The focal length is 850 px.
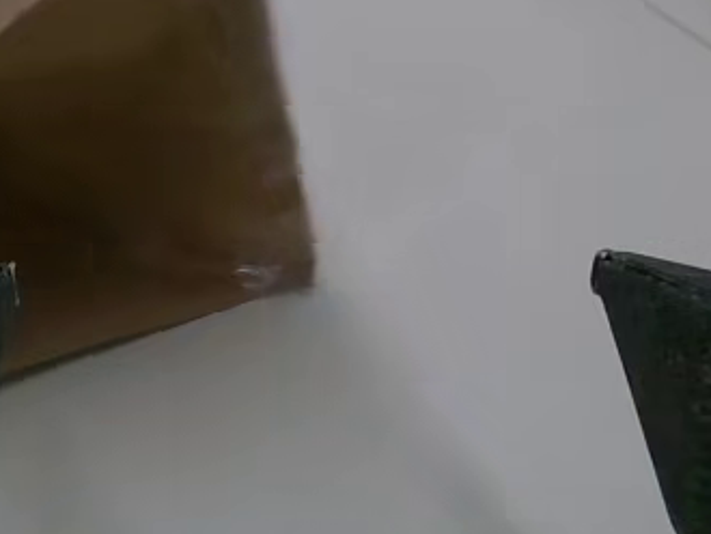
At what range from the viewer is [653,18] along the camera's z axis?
30.6 centimetres

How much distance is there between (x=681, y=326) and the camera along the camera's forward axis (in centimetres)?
9.1

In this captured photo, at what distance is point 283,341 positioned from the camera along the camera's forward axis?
0.587 ft

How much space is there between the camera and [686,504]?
9.2cm

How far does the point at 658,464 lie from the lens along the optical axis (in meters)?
0.097

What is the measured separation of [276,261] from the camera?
0.184m

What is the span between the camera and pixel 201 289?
7.05 inches

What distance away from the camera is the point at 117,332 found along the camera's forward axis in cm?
16.8

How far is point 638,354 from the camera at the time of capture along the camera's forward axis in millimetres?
100
